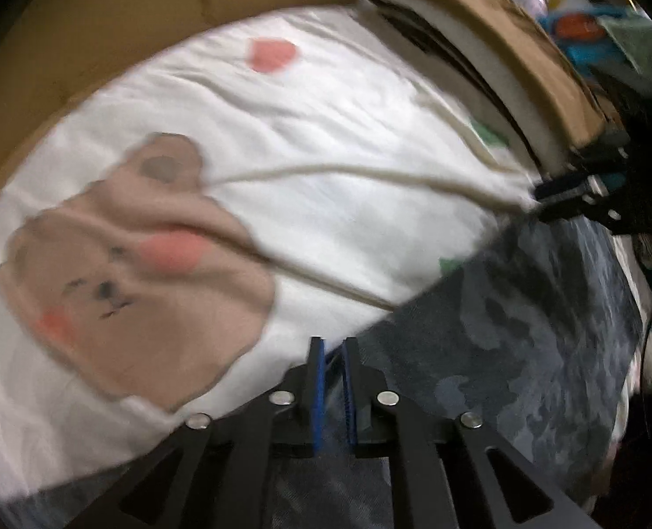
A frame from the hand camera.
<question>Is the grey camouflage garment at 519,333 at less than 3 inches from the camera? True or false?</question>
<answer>False.</answer>
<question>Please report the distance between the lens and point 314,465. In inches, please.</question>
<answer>4.0 inches.</answer>
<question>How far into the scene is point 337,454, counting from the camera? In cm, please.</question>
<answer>10.6 centimeters.</answer>
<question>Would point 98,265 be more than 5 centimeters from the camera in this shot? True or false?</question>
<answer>True.</answer>
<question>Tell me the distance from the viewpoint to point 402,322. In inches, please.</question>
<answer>5.7 inches.</answer>
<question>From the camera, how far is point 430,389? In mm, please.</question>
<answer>131 millimeters.</answer>
